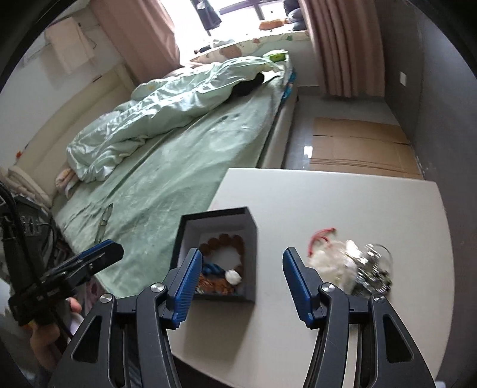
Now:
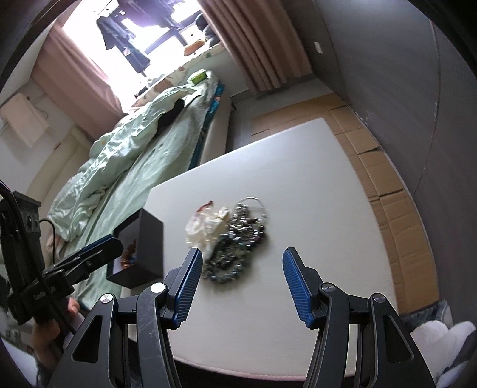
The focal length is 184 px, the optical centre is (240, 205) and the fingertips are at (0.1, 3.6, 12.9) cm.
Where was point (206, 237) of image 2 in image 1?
[338, 275]
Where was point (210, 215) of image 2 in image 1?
[340, 250]
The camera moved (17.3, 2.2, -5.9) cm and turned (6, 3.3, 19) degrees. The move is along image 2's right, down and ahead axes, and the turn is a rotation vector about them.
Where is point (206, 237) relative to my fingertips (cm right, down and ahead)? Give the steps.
Match in image 1: (338, 275)
Lens distortion: too large to triangulate
Estimated depth ≈ 23.7 cm
Right of the camera = (x - centre x) · depth / focal length = (206 - 240) · 23.7 / 184 = -4.4 cm
Down from the camera = (y - centre y) · depth / focal length = (237 - 205) · 23.7 / 184 = 4.1 cm
Offset = (right, down, depth) - fingertips = (-4.4, 4.1, 23.7) - (0.1, 3.6, 12.9) = (-4.5, 0.5, 10.8) cm
Would closing now pinch that exact spot? no
